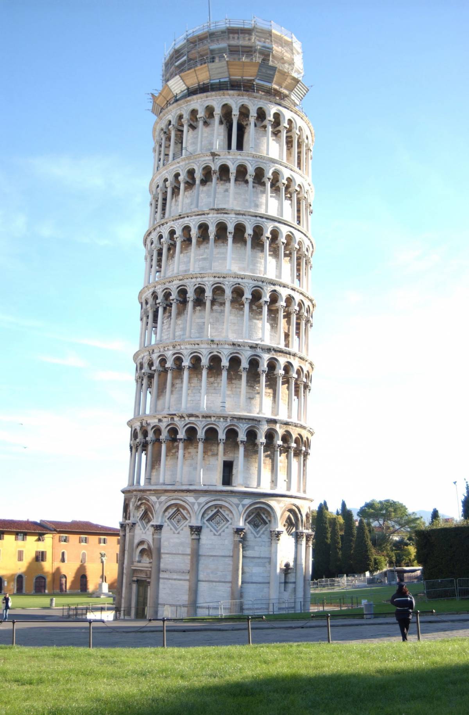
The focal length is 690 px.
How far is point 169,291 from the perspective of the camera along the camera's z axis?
45.4 metres

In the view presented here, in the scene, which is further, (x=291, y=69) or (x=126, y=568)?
(x=291, y=69)

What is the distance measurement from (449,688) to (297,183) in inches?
1574

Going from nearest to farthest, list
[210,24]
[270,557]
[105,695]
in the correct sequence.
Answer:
[105,695] < [270,557] < [210,24]

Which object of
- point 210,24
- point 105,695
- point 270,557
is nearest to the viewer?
point 105,695

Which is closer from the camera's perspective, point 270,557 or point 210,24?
point 270,557

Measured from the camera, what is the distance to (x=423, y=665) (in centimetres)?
1534

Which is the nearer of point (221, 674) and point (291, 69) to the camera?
point (221, 674)

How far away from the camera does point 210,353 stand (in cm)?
4275

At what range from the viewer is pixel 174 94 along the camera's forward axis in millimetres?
50875

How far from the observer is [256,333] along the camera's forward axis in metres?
44.6

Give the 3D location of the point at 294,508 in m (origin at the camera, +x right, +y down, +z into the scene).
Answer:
(3.77, 9.40, 42.91)

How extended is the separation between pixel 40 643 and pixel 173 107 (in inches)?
1484

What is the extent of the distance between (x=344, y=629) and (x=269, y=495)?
52.4 ft

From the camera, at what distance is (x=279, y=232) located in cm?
4638

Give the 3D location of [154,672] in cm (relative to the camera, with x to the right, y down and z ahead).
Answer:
(-179, 703, 1534)

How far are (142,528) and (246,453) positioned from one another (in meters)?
7.90

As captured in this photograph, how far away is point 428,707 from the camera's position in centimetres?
1221

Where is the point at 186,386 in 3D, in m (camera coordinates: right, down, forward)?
(-2.95, 1.76, 42.31)

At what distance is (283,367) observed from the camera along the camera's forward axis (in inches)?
1738

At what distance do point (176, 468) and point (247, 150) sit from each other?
2210 centimetres

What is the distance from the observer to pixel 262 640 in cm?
2320

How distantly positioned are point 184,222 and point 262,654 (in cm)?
3358
